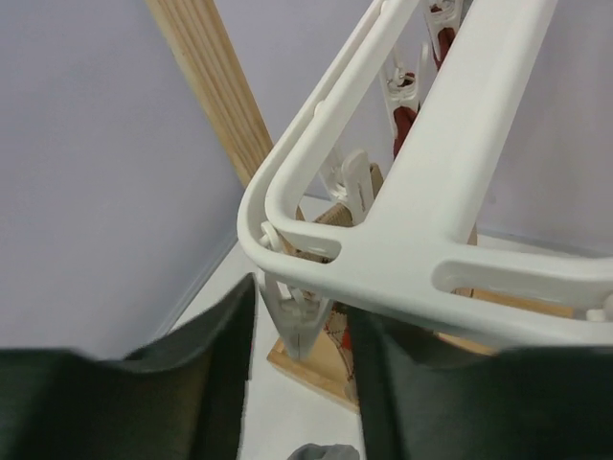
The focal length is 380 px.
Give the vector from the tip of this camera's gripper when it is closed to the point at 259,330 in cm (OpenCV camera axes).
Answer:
(-7.3, 14.3, 46.7)

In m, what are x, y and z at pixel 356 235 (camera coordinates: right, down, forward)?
(0.016, 0.001, 0.114)

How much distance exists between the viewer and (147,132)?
62.0cm

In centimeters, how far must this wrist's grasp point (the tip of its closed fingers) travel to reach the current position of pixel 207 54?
22.3

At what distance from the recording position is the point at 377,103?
55.2cm

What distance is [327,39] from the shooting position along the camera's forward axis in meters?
0.515

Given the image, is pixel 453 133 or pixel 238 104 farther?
pixel 238 104

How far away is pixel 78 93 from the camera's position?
52.1 cm

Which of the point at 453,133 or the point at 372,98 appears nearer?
the point at 453,133

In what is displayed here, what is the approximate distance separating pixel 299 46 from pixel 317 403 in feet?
1.672

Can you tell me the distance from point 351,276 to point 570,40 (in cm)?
42.9

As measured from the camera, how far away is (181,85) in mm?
653

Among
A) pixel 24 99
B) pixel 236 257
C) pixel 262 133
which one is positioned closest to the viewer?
pixel 262 133

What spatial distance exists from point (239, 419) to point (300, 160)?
0.298 ft

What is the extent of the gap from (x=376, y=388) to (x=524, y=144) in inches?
19.90

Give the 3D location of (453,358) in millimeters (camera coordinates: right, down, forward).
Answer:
(28, 24, 71)

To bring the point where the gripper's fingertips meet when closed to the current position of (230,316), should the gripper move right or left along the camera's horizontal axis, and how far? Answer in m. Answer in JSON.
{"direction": "left", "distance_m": 0.018}

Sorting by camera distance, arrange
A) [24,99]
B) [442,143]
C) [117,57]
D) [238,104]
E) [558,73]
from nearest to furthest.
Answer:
[442,143]
[238,104]
[558,73]
[24,99]
[117,57]

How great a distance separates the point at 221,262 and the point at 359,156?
0.602 m

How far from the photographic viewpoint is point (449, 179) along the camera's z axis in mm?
115

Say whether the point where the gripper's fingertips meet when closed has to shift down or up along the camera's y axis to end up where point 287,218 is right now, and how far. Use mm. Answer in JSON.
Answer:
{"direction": "up", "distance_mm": 25}

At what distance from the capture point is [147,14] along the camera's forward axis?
576mm

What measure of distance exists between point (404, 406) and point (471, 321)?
3.4 cm

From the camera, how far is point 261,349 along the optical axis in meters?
0.591

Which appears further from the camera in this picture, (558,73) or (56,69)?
(56,69)

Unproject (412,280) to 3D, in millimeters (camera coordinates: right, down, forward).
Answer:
(28, 13, 98)

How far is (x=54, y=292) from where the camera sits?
554mm
